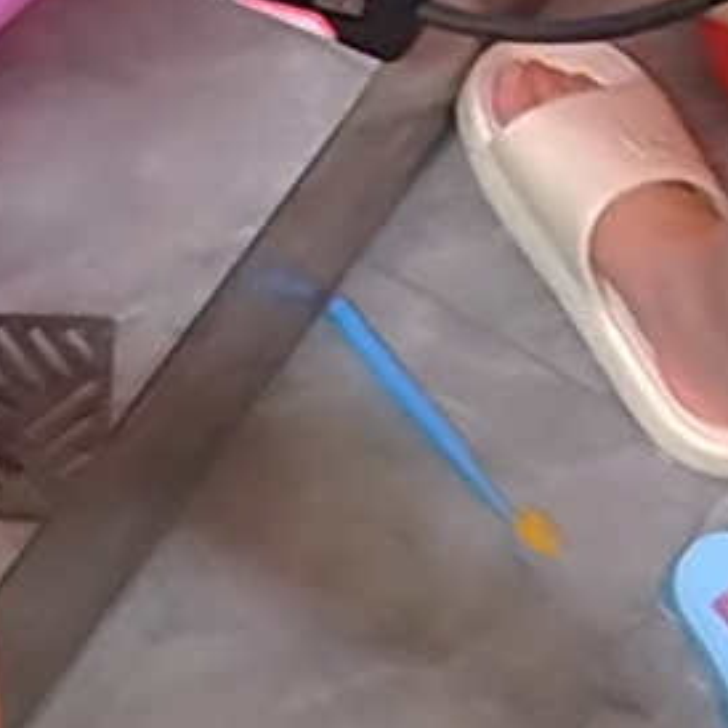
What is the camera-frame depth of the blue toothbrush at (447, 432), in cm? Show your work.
Opposite edges: (328, 304), (557, 555)
Physical span across the view ≈ 17.9 cm
Span in the image = √((557 − 328)² + (555 − 304)²) = 340 px
Focal length ≈ 1500 px
Depth = focal length × physical span ÷ span in the image = 1500 × 17.9 ÷ 340 = 79.0 cm
